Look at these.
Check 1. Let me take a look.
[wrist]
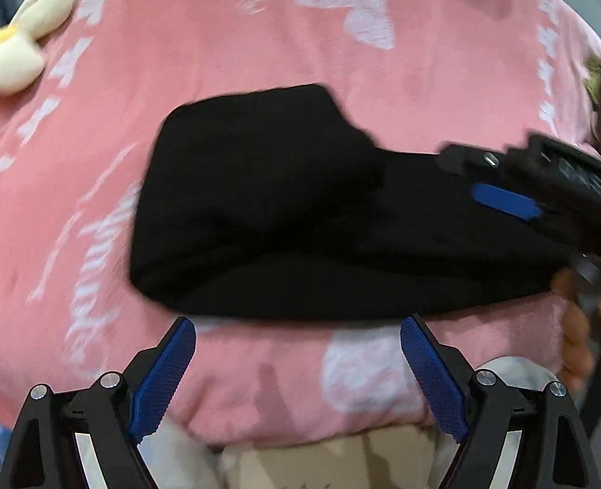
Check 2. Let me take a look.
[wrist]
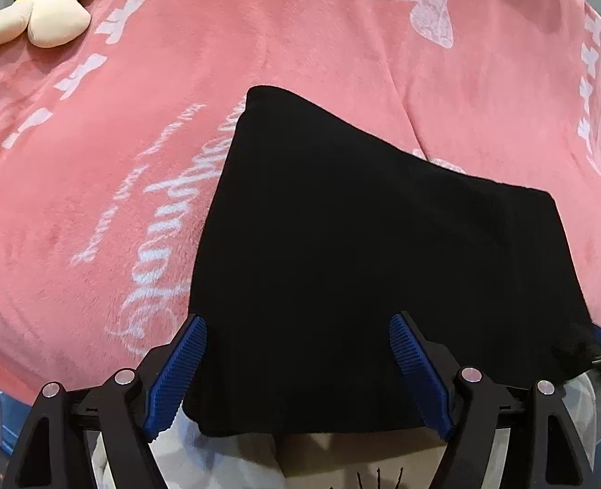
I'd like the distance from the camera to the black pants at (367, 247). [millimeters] 154 mm
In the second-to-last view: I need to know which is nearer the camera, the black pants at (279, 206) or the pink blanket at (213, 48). The black pants
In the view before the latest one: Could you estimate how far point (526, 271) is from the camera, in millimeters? 206 mm
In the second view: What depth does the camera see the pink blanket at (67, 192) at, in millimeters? 198 mm
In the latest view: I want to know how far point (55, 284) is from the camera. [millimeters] 166 mm
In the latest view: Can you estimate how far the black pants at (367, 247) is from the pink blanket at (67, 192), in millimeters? 263 mm
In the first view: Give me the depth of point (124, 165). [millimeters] 257 mm
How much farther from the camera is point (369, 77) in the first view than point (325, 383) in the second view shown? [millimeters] 317 mm
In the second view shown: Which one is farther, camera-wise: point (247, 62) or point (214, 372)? Point (247, 62)
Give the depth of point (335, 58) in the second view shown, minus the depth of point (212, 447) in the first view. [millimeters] 201 mm
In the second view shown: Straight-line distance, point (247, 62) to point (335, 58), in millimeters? 143 mm
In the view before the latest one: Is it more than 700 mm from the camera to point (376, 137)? Nope
